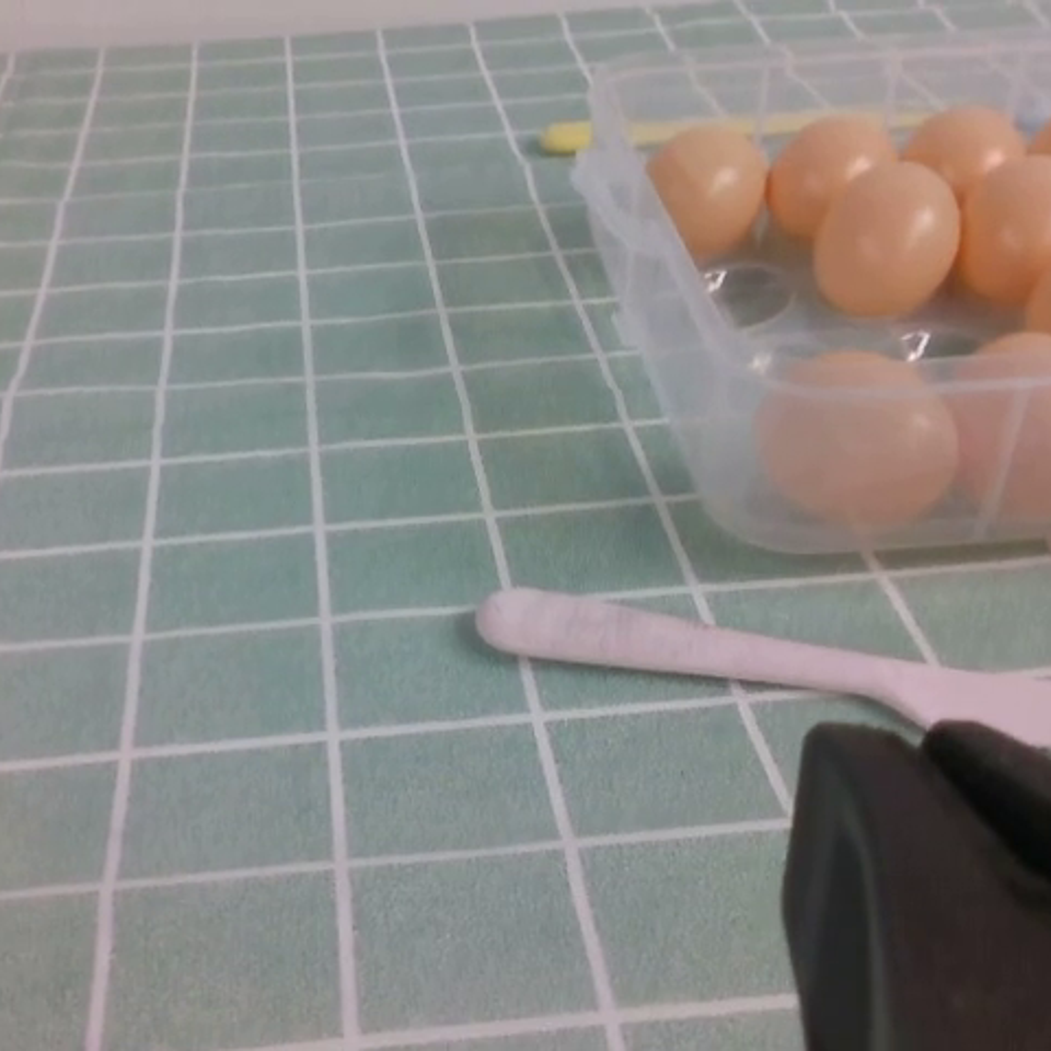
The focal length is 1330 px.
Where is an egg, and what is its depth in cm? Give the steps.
Position in the image: (890, 231)
Endpoints: (886, 165), (886, 316)
Apparent size = 316 - 165 = 151 px
True size ~ 5.0 cm
Distance from the camera = focal length * true size / apparent size = 1330 * 5.0 / 151 = 44.0 cm
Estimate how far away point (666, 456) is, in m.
0.397
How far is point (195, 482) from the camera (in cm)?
39.9
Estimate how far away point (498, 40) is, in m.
0.724
